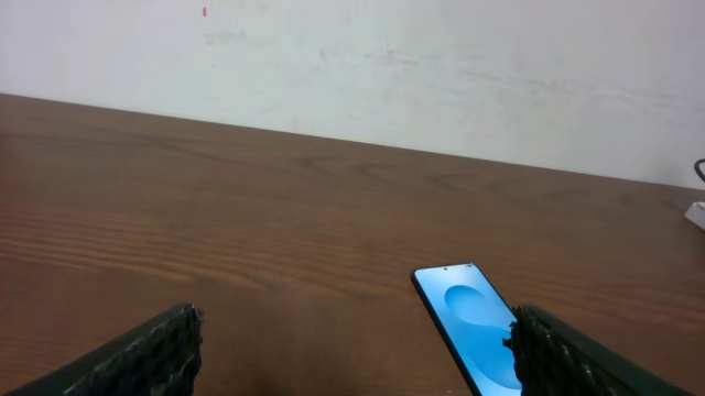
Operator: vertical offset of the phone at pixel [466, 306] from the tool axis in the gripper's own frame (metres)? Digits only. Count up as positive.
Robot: -0.156
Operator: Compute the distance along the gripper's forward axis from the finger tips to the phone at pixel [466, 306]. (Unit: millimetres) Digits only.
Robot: 175
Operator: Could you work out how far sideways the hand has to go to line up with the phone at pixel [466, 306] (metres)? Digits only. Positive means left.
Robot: -0.100
